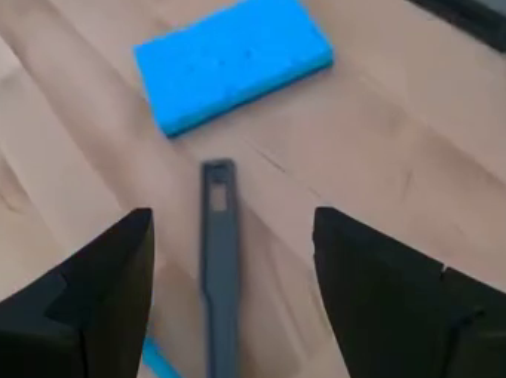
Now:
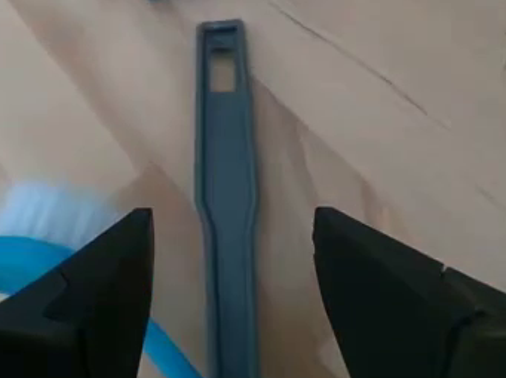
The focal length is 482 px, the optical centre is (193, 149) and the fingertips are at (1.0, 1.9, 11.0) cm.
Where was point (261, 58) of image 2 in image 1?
[246, 187]
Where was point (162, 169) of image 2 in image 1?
[176, 263]
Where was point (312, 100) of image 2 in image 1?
[279, 218]
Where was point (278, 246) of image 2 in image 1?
[257, 321]
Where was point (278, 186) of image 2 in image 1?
[256, 280]
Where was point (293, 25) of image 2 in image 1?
[267, 164]
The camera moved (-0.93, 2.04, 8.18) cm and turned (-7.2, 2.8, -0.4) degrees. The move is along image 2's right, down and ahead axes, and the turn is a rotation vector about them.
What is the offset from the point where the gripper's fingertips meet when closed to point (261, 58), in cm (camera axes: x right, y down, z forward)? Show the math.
In image 1: (246, 187)
Lens distortion: small
With the camera's turn undone = (246, 187) rotated by (7.2, -2.8, 0.4) degrees = (222, 127)
Disparity in y = 127 - 58 = 69 px
Pixels from centre = 127 - 149 = -22 px
Depth = (focal length * move down - pixels from centre * move ahead) / disparity = (482 * 2.04 - (-22) * 8.18) / 69 = (983.28 - (-179.96)) / 69 = 1163.24 / 69 = 16.9 cm
Right of the camera = (x - centre x) * depth / focal length = (261 - 193) * 16.9 / 482 = 2.4 cm
Down from the camera = (y - centre y) * depth / focal length = (58 - 149) * 16.9 / 482 = -3.2 cm
Offset = (right, down, depth) - fingertips = (2.4, -3.2, 16.9) - (1.0, 1.9, 11.0) = (1.4, -5.1, 5.9) cm
Is that point where the fingertips would close? no
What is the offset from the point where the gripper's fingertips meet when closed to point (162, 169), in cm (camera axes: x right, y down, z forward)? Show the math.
In image 1: (176, 263)
Lens distortion: small
With the camera's turn undone = (176, 263) rotated by (7.2, -2.8, 0.4) degrees = (152, 201)
Disparity in y = 201 - 169 = 32 px
Pixels from centre = 201 - 149 = 52 px
Depth = (focal length * move down - pixels from centre * move ahead) / disparity = (482 * 2.04 - 52 * 8.18) / 32 = (983.28 - 425.36) / 32 = 557.92 / 32 = 17.4 cm
Right of the camera = (x - centre x) * depth / focal length = (162 - 193) * 17.4 / 482 = -1.1 cm
Down from the camera = (y - centre y) * depth / focal length = (169 - 149) * 17.4 / 482 = 0.7 cm
Offset = (right, down, depth) - fingertips = (-1.1, 0.7, 17.4) - (1.0, 1.9, 11.0) = (-2.1, -1.2, 6.4) cm
Is that point where the fingertips would close? no
